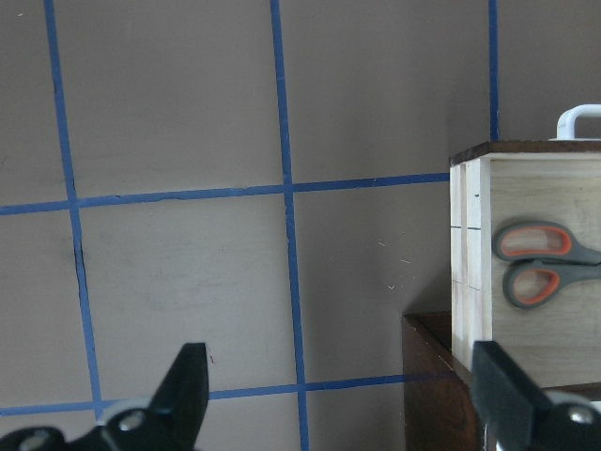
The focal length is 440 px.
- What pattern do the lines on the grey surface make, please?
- A blue grid
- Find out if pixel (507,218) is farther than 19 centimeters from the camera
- yes
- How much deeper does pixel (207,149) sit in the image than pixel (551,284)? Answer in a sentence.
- It's 9.5 centimeters deeper.
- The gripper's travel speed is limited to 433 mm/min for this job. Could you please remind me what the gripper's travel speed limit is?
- The travel speed limit is 433 mm/min.
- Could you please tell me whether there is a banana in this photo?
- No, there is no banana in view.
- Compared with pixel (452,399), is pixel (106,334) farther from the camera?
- yes
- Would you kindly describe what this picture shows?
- A robot's gripper is seen above a grey surface marked with blue lines, with an open wooden drawer holding a pair of scissors on the right.
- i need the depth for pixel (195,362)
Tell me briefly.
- Approximately 12.3 centimeters.
